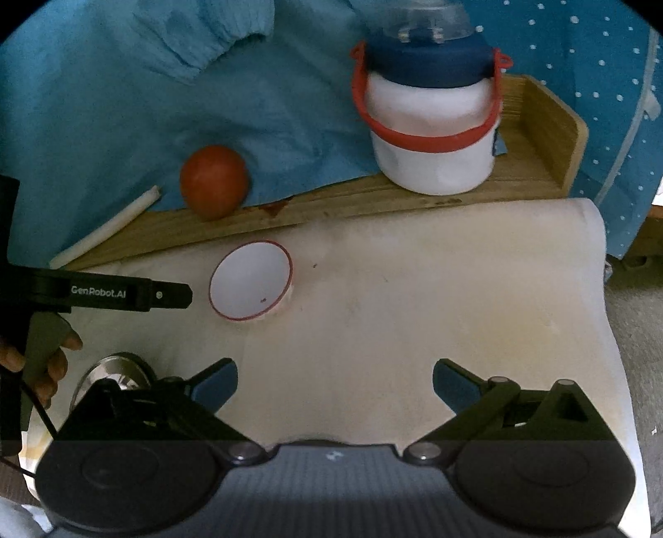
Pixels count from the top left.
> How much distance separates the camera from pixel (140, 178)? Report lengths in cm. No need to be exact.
About 32 cm
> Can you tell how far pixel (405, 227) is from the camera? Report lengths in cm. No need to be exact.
About 27 cm
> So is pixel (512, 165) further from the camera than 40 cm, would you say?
No
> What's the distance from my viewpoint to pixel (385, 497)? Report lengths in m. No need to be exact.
About 0.04 m
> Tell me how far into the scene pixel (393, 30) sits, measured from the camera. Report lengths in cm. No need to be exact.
About 15 cm
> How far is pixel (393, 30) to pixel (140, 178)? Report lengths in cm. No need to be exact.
About 34 cm
